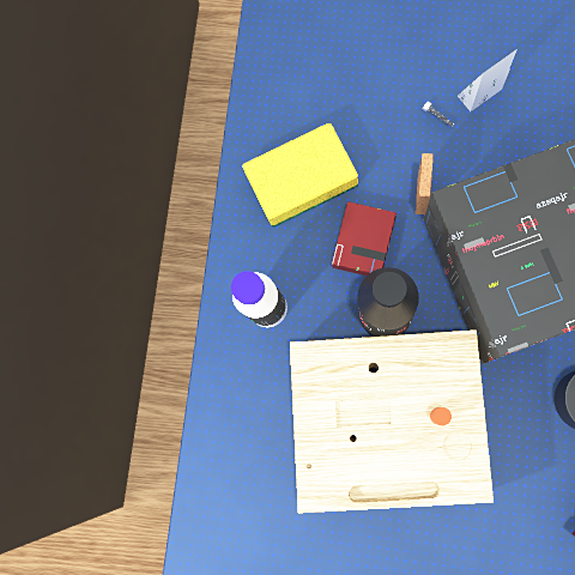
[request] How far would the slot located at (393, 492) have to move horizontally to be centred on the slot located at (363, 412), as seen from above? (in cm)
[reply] 7.9
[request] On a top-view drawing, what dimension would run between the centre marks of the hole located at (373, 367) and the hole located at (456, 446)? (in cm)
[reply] 10.8
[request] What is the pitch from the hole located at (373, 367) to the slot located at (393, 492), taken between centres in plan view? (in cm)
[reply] 11.8
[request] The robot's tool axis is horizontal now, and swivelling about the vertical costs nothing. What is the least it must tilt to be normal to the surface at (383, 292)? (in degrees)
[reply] 90
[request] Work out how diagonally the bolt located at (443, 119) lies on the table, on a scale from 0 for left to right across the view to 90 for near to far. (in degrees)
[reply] 40
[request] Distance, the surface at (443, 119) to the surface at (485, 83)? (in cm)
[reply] 6.6
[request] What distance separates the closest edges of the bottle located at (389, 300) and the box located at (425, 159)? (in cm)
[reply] 8.9
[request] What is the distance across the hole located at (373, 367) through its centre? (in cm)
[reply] 1.0
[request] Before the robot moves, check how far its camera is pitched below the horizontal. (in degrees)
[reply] 77
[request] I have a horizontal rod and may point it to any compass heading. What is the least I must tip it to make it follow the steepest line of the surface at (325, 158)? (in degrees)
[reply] 0
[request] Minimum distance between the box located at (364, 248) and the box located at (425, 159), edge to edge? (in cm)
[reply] 2.2
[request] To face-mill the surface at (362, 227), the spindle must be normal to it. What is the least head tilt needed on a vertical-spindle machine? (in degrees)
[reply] 0
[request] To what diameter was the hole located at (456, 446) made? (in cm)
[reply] 2.7
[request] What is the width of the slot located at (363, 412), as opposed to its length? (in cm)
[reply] 2.4
